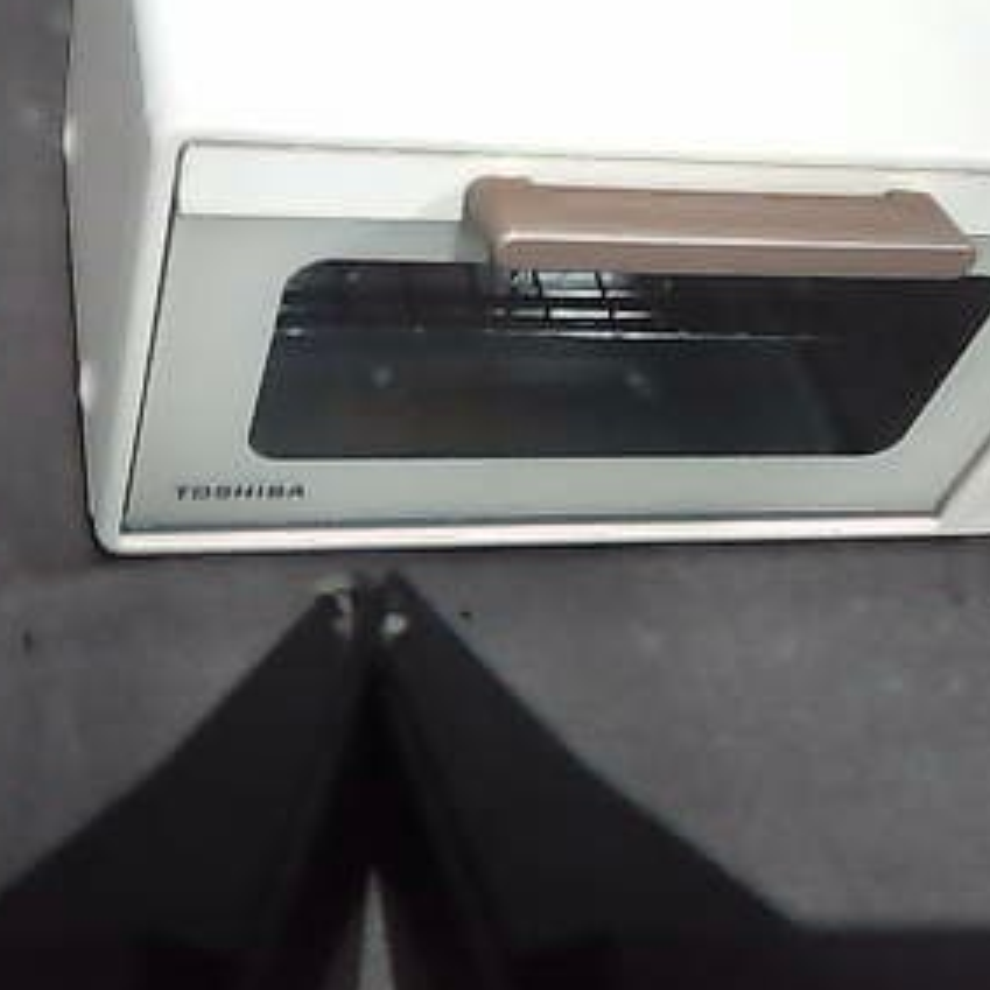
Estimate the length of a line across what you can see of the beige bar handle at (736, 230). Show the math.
Real size ≈ 13.3 cm
Edges: (469, 221), (966, 238)
Size in pixels = √((966 − 469)² + (238 − 221)²) = 497 px
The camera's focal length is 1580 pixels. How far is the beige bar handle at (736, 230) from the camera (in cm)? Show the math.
Distance = focal length × real size ÷ size in pixels = 1580 × 13.3 ÷ 497 = 42.3 cm
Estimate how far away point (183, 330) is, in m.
0.43
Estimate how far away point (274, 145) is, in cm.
38.0
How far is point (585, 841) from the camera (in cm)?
8.6
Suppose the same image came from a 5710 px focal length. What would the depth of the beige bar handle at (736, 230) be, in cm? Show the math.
Distance = focal length × real size ÷ size in pixels = 5710 × 13.3 ÷ 497 = 152.8 cm
